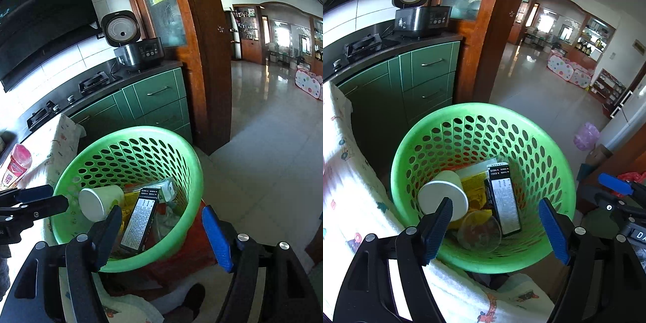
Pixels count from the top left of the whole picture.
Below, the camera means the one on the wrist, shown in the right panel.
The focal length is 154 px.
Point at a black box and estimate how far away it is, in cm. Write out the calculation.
Position in the image: (505, 198)
Endpoints: (491, 202), (515, 197)
Apparent size = √((515 − 491)² + (202 − 197)²) = 25 px
Physical size ≈ 4.3 cm
Distance from the camera = focal length × physical size ÷ apparent size = 154 × 4.3 ÷ 25 = 26.5 cm
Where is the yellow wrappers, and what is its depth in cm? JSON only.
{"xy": [477, 184], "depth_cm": 29.8}
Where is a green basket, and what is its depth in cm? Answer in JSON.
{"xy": [484, 124], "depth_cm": 30.2}
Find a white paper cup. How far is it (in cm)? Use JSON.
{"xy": [445, 191], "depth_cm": 20.8}
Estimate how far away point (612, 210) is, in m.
0.11
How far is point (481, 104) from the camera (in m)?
0.28
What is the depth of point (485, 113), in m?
0.28
